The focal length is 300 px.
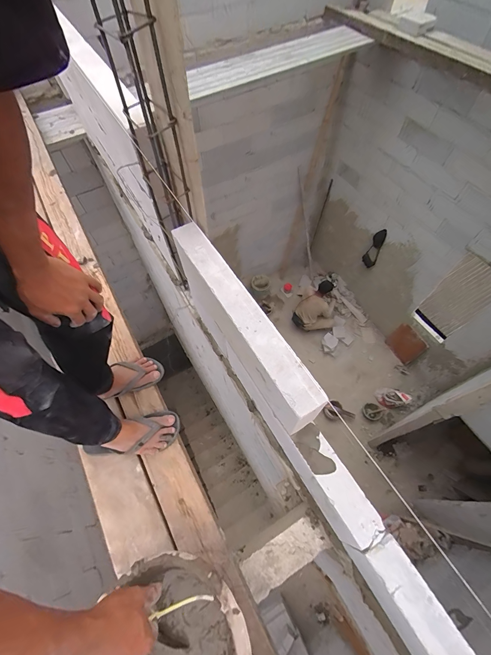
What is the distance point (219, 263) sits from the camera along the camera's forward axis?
2.505 feet

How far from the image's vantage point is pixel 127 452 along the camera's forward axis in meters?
0.860

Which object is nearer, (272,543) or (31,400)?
(31,400)

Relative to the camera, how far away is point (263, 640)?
2.234 ft

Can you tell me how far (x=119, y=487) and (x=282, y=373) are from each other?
1.971 ft

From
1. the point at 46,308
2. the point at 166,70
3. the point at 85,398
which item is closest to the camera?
the point at 46,308

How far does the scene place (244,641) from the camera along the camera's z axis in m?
0.538

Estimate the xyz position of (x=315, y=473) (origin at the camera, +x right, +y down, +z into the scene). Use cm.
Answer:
(16.6, 34.8, 70.3)

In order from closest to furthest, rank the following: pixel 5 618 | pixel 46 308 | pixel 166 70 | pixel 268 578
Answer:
1. pixel 5 618
2. pixel 46 308
3. pixel 166 70
4. pixel 268 578

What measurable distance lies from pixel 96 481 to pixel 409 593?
808mm

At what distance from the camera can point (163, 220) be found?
935 millimetres

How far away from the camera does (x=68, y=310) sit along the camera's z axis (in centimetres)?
52.6

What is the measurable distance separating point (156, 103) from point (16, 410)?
0.717 metres

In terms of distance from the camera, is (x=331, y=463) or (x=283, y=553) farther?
(x=283, y=553)

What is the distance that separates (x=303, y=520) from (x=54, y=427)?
71.5cm

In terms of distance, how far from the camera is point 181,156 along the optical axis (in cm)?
69.1

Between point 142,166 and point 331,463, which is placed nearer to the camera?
point 331,463

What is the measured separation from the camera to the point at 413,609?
22.98 inches

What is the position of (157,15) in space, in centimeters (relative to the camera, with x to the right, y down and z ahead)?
(-14.8, -52.1, 49.2)

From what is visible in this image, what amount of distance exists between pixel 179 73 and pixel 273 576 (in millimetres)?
1177

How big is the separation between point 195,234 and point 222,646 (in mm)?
937

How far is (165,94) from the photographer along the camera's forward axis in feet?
1.943

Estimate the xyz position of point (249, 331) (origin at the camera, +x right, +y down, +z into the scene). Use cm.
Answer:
(1.0, 0.9, 66.2)
